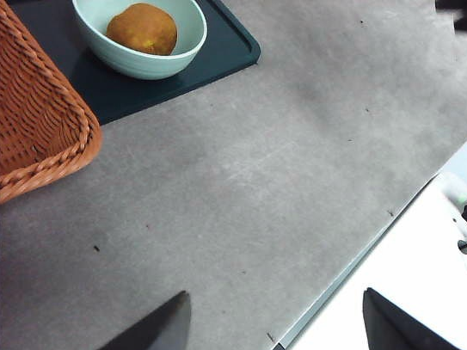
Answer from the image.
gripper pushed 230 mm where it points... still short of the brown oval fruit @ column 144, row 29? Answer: Yes
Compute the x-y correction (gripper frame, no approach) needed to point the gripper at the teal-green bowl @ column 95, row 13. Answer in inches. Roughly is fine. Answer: left by 7, then up by 4
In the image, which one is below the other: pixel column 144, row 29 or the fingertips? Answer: The fingertips
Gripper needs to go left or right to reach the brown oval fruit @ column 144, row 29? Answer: left
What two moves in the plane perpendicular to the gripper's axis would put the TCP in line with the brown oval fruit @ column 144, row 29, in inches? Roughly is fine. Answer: left by 5, then up by 4
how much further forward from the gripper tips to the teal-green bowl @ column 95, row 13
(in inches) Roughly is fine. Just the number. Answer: 13
